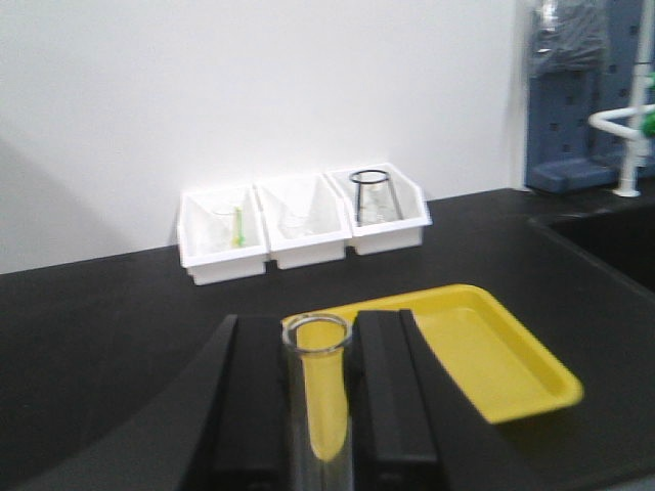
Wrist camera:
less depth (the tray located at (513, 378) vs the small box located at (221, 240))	the tray
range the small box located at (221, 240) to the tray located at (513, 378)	62.7 cm
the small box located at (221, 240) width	14.9 cm
